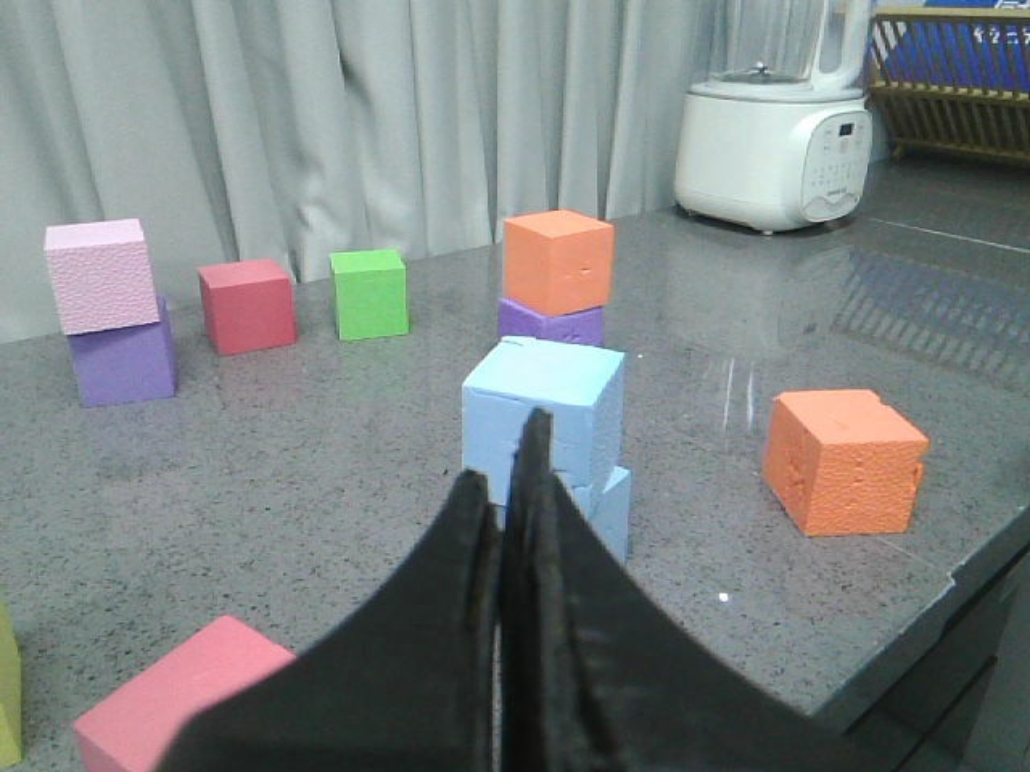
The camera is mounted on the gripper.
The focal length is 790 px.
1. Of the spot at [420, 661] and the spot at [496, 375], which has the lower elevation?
spot at [496, 375]
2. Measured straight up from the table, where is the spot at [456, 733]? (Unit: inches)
8.9
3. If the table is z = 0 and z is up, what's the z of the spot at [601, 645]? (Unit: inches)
8.6
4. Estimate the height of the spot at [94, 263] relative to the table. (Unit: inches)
4.2
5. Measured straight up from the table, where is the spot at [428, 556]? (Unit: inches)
8.4
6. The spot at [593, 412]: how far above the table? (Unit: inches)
4.5
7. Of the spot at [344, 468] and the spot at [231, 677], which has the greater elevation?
spot at [231, 677]
